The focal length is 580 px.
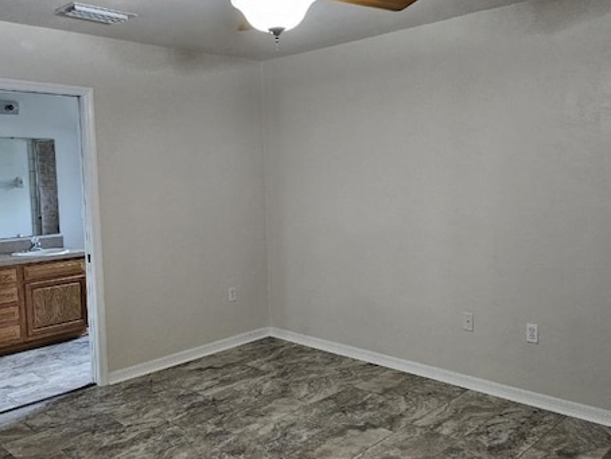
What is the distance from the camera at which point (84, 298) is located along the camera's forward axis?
5246mm

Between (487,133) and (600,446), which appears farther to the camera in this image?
(487,133)

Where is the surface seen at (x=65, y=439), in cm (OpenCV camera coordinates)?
(-137, 120, 325)

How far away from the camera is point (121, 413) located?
359 centimetres

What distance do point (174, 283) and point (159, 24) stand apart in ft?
6.32

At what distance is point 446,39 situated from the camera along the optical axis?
3857 mm

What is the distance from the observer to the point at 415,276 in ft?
13.8

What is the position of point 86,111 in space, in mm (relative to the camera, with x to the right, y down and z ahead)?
(-1507, -816, 3886)

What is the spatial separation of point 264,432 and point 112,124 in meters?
2.32

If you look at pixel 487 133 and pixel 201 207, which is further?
pixel 201 207

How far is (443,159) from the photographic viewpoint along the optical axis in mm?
3956

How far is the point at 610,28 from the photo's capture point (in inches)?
126

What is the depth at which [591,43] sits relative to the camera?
3276 mm

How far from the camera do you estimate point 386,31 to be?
161 inches

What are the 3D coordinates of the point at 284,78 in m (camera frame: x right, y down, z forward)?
(-0.18, -1.27, 4.85)

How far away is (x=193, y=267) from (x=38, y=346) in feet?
5.62

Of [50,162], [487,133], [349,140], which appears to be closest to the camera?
[487,133]

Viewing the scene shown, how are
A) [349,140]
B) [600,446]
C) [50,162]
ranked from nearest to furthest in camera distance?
[600,446], [349,140], [50,162]

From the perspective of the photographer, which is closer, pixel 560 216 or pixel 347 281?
pixel 560 216

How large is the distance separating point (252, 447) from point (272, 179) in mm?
2508

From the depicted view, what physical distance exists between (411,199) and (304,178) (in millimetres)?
1030

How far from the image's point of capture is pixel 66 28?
11.9 feet

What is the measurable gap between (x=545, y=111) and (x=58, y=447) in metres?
3.39
